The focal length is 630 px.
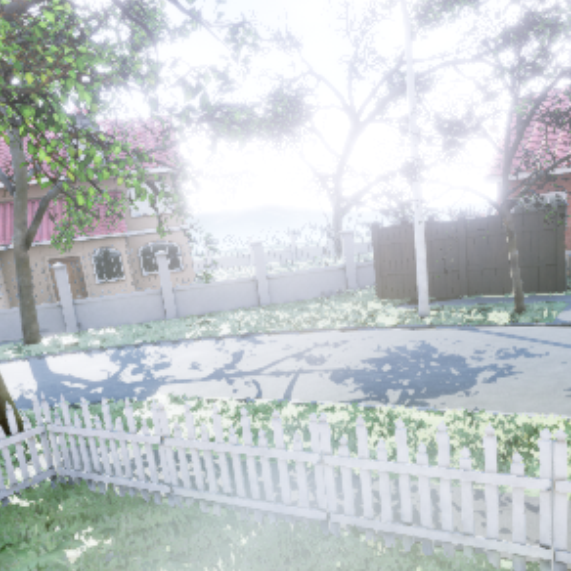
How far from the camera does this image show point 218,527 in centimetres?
585

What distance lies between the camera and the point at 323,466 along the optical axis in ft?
18.1

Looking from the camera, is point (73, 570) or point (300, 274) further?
point (300, 274)

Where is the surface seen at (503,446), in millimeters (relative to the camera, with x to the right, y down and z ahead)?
(2675, 1998, 7341)

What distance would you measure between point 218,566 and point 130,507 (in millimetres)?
1793

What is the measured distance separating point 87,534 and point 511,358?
891 cm

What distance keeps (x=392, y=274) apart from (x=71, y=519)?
16612 millimetres

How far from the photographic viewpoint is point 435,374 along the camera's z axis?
11658 millimetres

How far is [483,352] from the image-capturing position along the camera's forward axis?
1292 cm

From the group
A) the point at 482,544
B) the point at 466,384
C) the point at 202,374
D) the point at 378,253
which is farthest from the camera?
the point at 378,253

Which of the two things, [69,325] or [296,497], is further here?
[69,325]

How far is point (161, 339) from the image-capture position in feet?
65.9

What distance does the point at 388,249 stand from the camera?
2169 centimetres

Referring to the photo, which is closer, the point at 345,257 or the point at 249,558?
the point at 249,558

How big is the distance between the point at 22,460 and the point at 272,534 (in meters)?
3.66

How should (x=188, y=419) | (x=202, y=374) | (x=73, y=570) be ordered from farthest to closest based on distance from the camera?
(x=202, y=374)
(x=188, y=419)
(x=73, y=570)

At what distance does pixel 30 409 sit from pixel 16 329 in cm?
1218

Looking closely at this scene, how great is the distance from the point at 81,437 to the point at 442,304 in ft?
48.0

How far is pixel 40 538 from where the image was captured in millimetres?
5997

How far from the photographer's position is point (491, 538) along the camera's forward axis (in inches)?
185

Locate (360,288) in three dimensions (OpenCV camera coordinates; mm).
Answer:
(3137, 333, 26166)

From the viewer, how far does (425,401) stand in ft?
32.9

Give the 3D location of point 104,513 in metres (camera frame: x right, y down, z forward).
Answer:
(-1.97, 2.50, 6.52)
